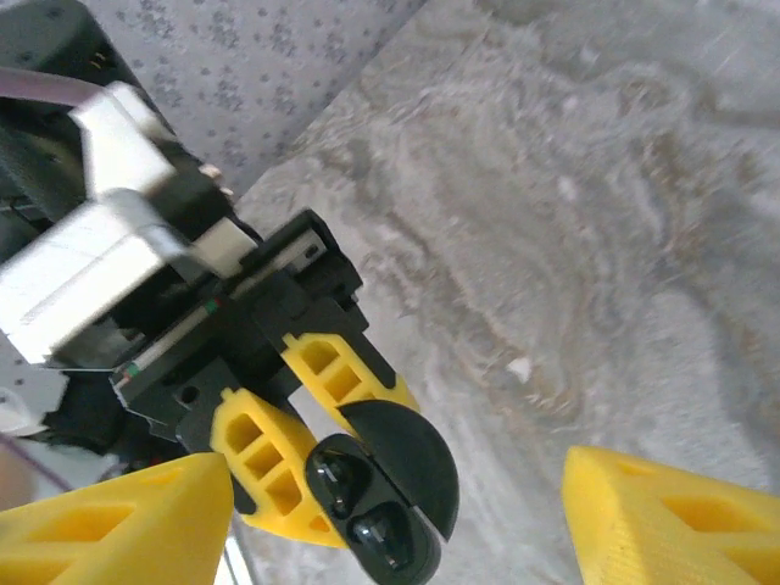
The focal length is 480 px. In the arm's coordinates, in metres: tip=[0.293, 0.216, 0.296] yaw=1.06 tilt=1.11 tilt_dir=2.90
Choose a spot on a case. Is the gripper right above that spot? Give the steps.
Case: pixel (407, 555)
Going straight down, the gripper lands at: (461, 503)
Error right in the image ≈ -0.018 m
Error up in the image ≈ -0.010 m
Image right, in the arm's axes = (cos(yaw), sin(yaw)) = (cos(1.06), sin(1.06)) = (0.489, 0.872)
Image up, in the arm's axes = (-sin(yaw), cos(yaw)) = (-0.872, 0.489)
Move = error right * image right + error up * image up = -0.018 * (0.489, 0.872) + (-0.010) * (-0.872, 0.489) = (0.000, -0.021) m
Target = tip + move = (0.293, 0.216) + (0.000, -0.021) = (0.293, 0.195) m
Length of the move = sqrt(0.000^2 + (-0.021)^2) = 0.021 m
Lined up (within 0.02 m)? 0.021 >= 0.02, so no
